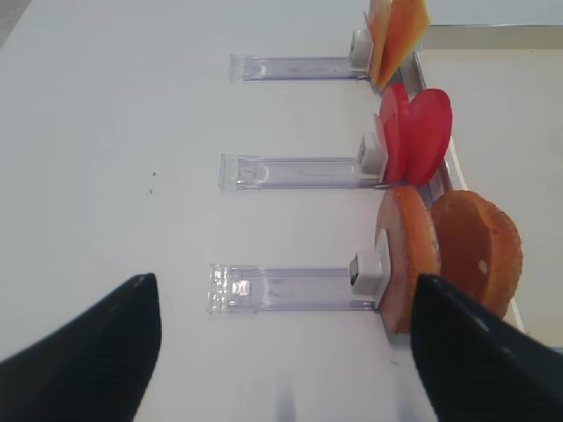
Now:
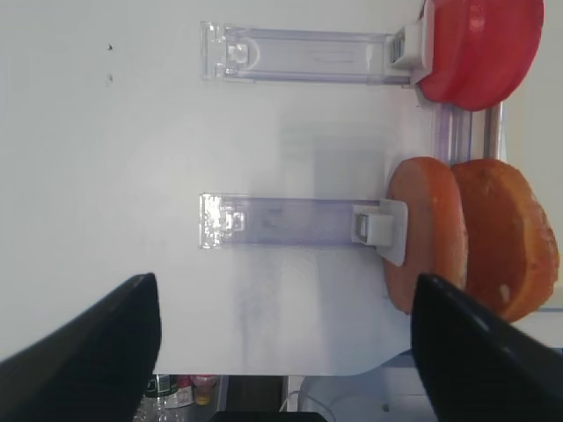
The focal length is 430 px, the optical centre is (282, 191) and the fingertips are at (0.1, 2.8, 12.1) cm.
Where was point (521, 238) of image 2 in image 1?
[479, 216]
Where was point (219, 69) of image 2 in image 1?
[233, 180]
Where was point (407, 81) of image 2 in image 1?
[377, 182]
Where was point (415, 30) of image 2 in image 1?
[370, 134]
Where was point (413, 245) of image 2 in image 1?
[395, 261]
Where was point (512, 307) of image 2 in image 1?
[492, 274]
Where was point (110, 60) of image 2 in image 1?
[152, 180]
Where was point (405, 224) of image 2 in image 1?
[387, 245]
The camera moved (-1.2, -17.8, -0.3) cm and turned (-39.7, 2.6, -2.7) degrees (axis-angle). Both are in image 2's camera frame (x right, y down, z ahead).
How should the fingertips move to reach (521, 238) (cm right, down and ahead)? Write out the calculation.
Match in image 1: (479, 216)
Lens distortion: small
With the camera's turn undone = (479, 216) rotated by (39.7, -2.6, 2.7) degrees = (503, -110)
Parallax in y = -110 − 238 = -348 px
Pixels from centre = -110 − 191 = -301 px
Depth = (focal length × move down − pixels from centre × move ahead) / parallax = (430 × (-17.8) − (-301) × (-0.3)) / (-348) = (-7654 − 90.3) / (-348) = -7744.3 / (-348) = 22.3 cm
Right of the camera = (x − centre x) × depth / focal length = (521 − 282) × 22.3 / 430 = 12.4 cm
Down from the camera = (y − centre y) × depth / focal length = (238 − 191) × 22.3 / 430 = 2.4 cm
Offset = (right, down, depth) − fingertips = (12.4, 2.4, 22.3) − (0.1, 2.8, 12.1) = (12.3, -0.4, 10.2) cm
Between the fingers? no
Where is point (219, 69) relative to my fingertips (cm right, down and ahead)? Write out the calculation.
Match in image 1: (233, 180)
Lens distortion: small
With the camera's turn undone = (233, 180) rotated by (39.7, -2.6, 2.7) degrees = (202, -191)
Parallax in y = -191 − 69 = -260 px
Pixels from centre = -191 − 191 = -382 px
Depth = (focal length × move down − pixels from centre × move ahead) / parallax = (430 × (-17.8) − (-382) × (-0.3)) / (-260) = (-7654 − 114.6) / (-260) = -7768.6 / (-260) = 29.9 cm
Right of the camera = (x − centre x) × depth / focal length = (219 − 282) × 29.9 / 430 = -4.4 cm
Down from the camera = (y − centre y) × depth / focal length = (69 − 191) × 29.9 / 430 = -8.5 cm
Offset = (right, down, depth) − fingertips = (-4.4, -8.5, 29.9) − (0.1, 2.8, 12.1) = (-4.5, -11.3, 17.8) cm
Between the fingers? no
